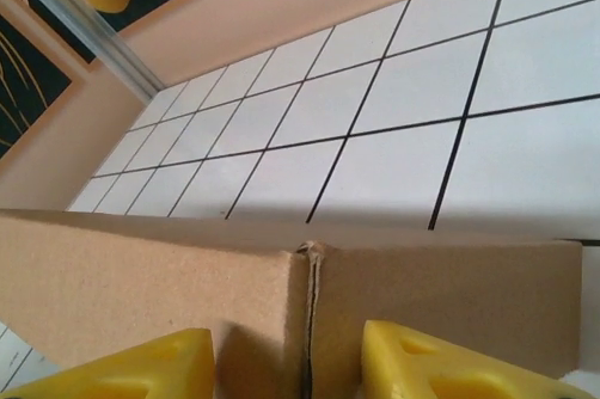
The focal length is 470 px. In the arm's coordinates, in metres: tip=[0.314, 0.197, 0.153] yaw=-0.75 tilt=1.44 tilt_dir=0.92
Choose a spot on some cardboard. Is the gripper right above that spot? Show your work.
Cardboard: pixel (87, 286)
Going straight down, the gripper lands at: (287, 352)
Gap right in the picture ≈ -0.068 m
Gap up in the picture ≈ 0.044 m
Picture right, in the arm's axes = (cos(yaw), sin(yaw)) = (cos(-0.75), sin(-0.75)) = (0.732, -0.682)
Picture up, in the arm's axes = (-sin(yaw), cos(yaw)) = (0.682, 0.732)
Move = gap right · picture right + gap up · picture up = -0.068 · (0.732, -0.682) + 0.044 · (0.682, 0.732) = (-0.020, 0.079) m
New position = tip + move = (0.314, 0.197) + (-0.020, 0.079) = (0.294, 0.276) m
Length of the move = √((-0.020)² + 0.079²) = 0.081 m
Lined up (within 0.02 m)? 0.081 ≥ 0.02, so no
